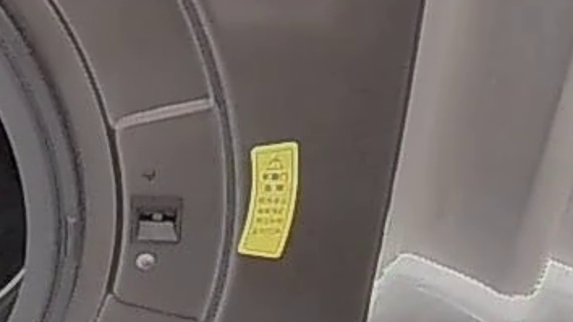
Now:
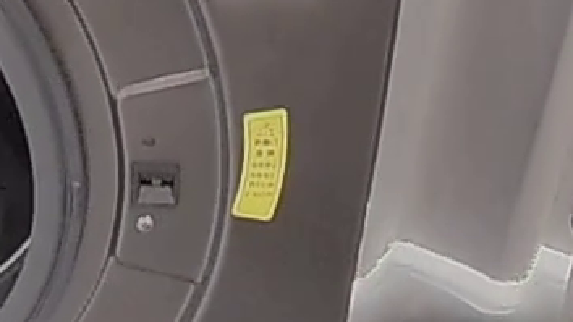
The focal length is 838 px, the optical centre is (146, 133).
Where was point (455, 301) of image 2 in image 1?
[463, 317]
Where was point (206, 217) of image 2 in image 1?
[210, 253]
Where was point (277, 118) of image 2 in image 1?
[287, 151]
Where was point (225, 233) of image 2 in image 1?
[230, 271]
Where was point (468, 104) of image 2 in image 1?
[477, 118]
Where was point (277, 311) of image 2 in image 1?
out of view
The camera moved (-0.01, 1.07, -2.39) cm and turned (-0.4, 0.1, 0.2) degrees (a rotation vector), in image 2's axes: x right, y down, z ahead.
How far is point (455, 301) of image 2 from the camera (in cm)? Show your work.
Same point in image 1: (463, 317)
Lens distortion: too large to triangulate
Depth ≈ 105.4 cm
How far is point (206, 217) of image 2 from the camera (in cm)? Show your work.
Same point in image 1: (210, 253)
Lens distortion: small
Corrected for the turn = (210, 253) rotated by (0.4, -0.1, -0.2) degrees = (209, 247)
Shift in y = 247 - 217 = 30 px
Pixels from centre = 247 - 133 = 114 px
Depth = (focal length · move down - pixels from centre · move ahead) / shift = (838 · 1.07 - 114 · (-2.39)) / 30 = (896.66 - (-272.46)) / 30 = 1169.12 / 30 = 39.0 cm
